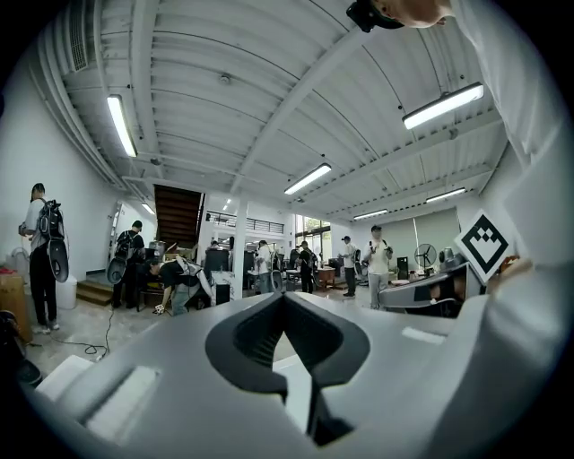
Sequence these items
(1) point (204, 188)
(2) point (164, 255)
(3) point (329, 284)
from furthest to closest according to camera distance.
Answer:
(3) point (329, 284) > (1) point (204, 188) > (2) point (164, 255)

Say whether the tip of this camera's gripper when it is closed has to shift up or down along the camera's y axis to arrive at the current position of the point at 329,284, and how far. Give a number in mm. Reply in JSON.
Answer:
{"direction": "down", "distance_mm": 2096}

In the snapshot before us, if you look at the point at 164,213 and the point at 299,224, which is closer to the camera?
the point at 164,213

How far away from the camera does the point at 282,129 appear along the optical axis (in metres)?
1.716

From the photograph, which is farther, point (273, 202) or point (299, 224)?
point (299, 224)

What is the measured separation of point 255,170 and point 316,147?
1337 mm

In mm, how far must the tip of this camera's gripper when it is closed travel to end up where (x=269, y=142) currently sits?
2360

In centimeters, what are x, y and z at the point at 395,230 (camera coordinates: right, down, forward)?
(461.6, 13.4, 480.6)

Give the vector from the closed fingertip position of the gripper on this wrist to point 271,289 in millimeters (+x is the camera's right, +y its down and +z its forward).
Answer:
(-331, 1341, 2788)

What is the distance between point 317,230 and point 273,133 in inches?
166.68

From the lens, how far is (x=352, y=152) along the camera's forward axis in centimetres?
207.9

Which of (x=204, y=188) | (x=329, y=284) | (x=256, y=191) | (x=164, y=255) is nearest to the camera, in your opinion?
(x=164, y=255)

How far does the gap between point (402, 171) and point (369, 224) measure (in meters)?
3.265

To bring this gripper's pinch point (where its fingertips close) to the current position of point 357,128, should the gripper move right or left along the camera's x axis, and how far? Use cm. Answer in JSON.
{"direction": "right", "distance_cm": 104.2}

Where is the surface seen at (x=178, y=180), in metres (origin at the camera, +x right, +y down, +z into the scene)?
(-2.425, -1.074, 2.525)

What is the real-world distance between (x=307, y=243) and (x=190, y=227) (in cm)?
362.4

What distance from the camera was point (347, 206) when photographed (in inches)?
181.27

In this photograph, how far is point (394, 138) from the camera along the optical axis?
1.603 meters

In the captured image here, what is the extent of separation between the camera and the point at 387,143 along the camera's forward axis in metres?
1.747

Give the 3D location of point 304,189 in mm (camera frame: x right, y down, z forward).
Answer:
(500, -1011, 3486)

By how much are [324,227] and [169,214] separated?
5372mm

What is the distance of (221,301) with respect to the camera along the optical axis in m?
2.371

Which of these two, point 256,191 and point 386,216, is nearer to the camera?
point 256,191

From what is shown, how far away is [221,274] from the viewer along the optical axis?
250.5 centimetres

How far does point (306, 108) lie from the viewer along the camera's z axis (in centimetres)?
136.1

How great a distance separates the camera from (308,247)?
151.11 inches

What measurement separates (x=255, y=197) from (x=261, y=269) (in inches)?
76.64
